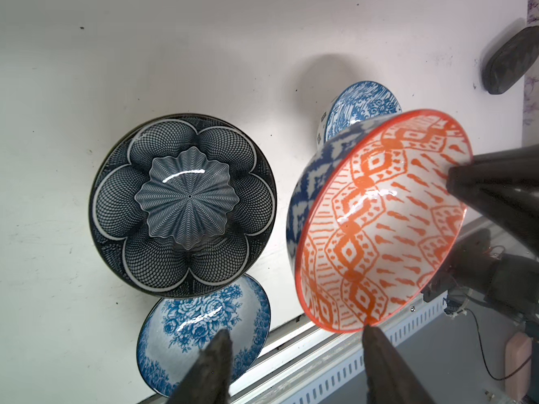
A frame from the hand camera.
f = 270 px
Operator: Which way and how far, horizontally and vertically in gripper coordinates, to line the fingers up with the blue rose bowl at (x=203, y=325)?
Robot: 4.1 inches left, 6.8 inches down
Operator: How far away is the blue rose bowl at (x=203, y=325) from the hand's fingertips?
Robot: around 9.6 inches
